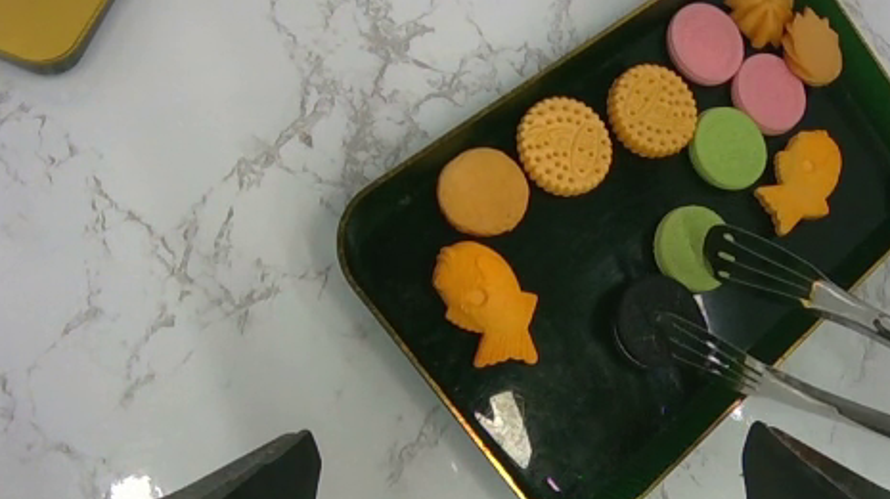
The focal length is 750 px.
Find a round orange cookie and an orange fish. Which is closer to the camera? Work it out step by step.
Round orange cookie: at (653, 111), depth ~ 37.4 cm
Orange fish: at (475, 283), depth ~ 32.7 cm
Compare the depths: 32.7 < 37.4
Answer: orange fish
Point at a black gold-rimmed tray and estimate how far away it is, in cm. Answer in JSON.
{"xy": [582, 429], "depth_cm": 35.4}
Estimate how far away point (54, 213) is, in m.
0.295
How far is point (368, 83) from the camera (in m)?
0.344
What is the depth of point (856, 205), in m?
0.425
